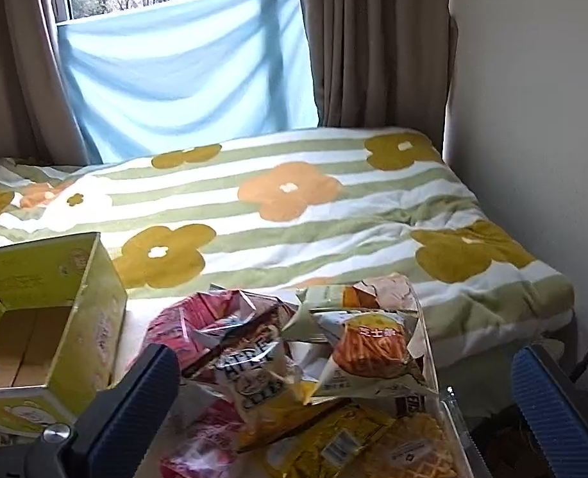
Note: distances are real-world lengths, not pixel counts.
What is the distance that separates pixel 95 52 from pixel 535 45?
59.51 inches

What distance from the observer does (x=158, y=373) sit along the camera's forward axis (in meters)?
0.10

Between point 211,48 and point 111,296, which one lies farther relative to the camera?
point 211,48

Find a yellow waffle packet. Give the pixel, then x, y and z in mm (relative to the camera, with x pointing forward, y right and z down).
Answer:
[410, 457], at (288, 95, 188)

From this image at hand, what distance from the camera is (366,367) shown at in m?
0.30

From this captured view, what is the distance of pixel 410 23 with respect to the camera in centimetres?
115.3

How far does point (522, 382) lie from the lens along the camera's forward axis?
9.7 cm

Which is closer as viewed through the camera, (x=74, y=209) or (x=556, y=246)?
(x=556, y=246)

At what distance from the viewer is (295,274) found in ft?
2.57

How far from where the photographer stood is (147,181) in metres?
1.16

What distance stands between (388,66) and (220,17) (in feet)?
2.16

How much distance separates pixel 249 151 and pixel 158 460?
1014mm

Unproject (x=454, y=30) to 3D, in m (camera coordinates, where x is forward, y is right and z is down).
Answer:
(1.102, 0.521, -0.705)

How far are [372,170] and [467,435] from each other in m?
0.86

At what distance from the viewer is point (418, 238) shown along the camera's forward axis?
762 mm

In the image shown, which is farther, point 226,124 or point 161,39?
point 226,124

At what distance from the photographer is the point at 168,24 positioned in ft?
4.22

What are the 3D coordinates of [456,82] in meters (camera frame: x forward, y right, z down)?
(1.194, 0.548, -0.545)
